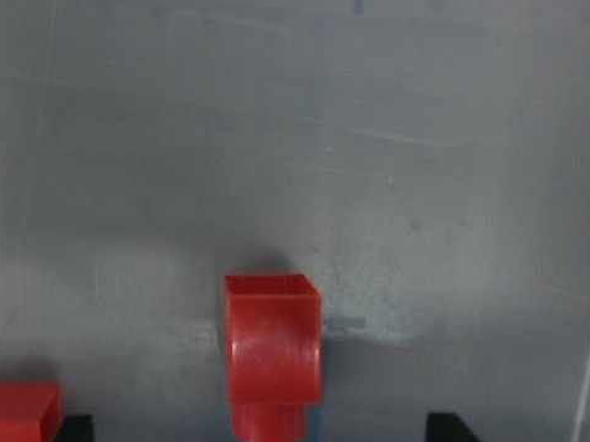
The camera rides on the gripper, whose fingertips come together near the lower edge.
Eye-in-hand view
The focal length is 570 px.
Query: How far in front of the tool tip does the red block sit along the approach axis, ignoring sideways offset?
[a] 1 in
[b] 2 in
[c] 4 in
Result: [a]
